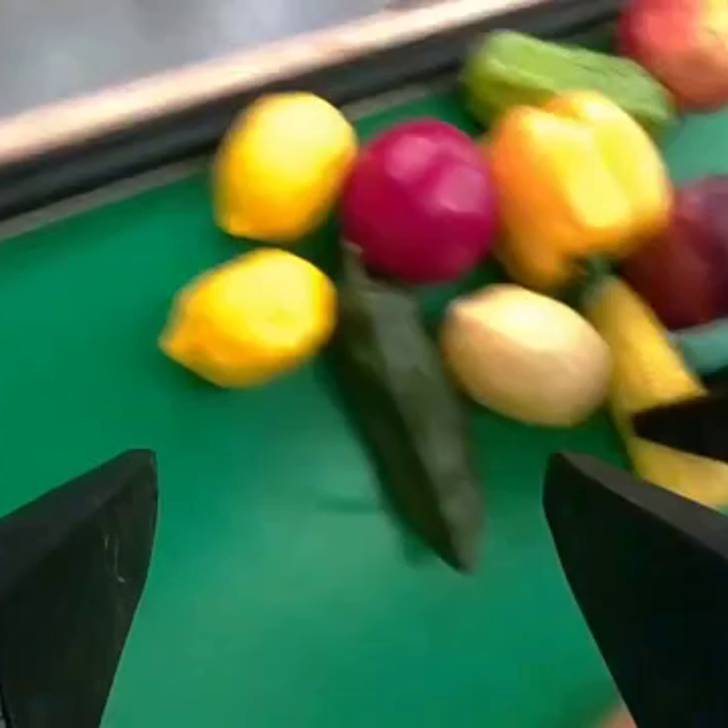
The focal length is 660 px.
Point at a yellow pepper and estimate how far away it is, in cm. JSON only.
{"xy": [581, 174], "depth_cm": 27.5}
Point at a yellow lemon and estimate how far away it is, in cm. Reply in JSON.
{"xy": [251, 320], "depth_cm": 24.7}
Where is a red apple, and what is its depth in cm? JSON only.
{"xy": [696, 271], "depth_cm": 31.0}
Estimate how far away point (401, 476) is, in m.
0.284
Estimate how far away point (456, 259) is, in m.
0.280
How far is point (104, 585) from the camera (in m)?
0.083
